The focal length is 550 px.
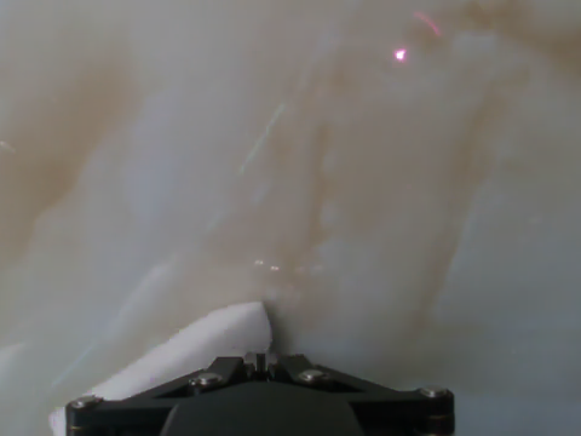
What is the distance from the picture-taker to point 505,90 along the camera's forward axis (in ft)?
0.771

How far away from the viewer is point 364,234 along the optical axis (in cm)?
25.7

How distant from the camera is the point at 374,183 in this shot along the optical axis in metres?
0.250

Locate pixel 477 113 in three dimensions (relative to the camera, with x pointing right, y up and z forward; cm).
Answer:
(8.0, 4.5, 23.8)

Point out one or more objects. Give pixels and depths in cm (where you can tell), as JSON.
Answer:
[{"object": "glossy tabletop", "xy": [363, 193], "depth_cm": 25.2}, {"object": "sponge", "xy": [180, 351]}]

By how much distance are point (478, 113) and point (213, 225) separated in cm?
13.0

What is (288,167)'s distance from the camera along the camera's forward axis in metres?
0.252

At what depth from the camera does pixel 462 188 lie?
0.812 ft

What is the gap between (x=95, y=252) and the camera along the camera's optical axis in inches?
10.72

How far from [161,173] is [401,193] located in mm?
112

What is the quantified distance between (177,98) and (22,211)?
0.326 feet

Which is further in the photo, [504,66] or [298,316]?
[298,316]

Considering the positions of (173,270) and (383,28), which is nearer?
(383,28)

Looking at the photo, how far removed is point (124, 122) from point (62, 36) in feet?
0.152

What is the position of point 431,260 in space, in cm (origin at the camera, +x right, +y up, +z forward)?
(6.6, -2.0, 25.8)

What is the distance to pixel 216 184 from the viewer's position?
10.13 inches

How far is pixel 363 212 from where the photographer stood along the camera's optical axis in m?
0.255
